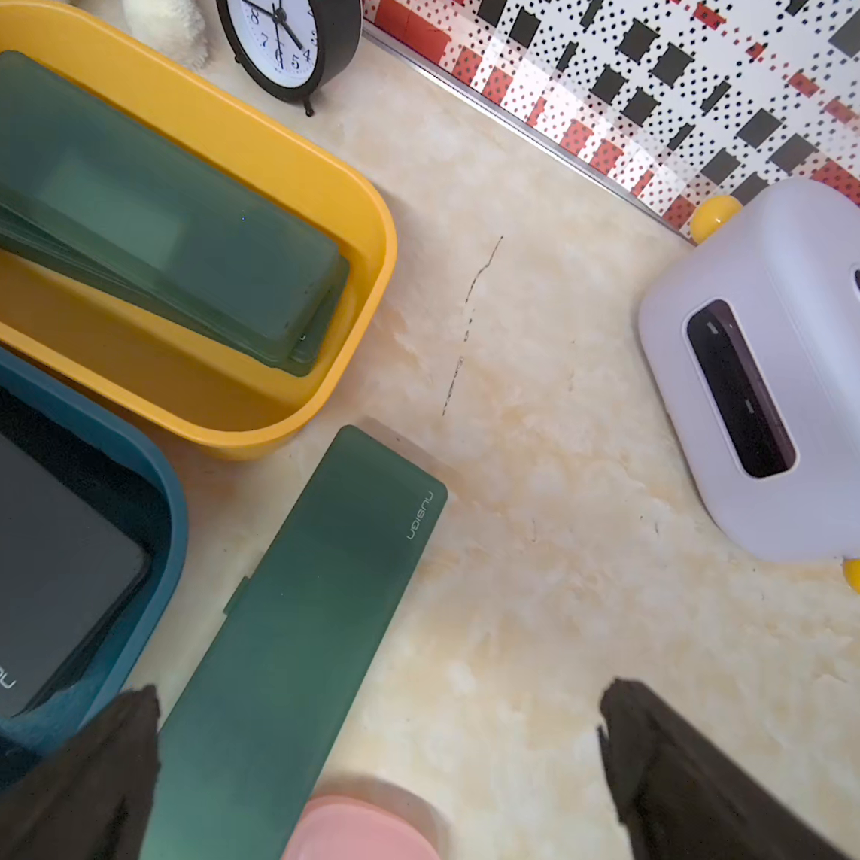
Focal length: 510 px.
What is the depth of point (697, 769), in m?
0.072
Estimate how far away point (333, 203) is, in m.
0.289
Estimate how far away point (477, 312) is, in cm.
34.9
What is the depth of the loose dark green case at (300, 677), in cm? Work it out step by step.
Real size ≈ 6.9 cm
Opposite edges: (216, 637), (353, 702)
Apparent size = √((353 − 216)² + (702 − 637)²) = 152 px
Depth = focal length × real size ÷ apparent size = 510 × 6.9 ÷ 152 = 23.2 cm
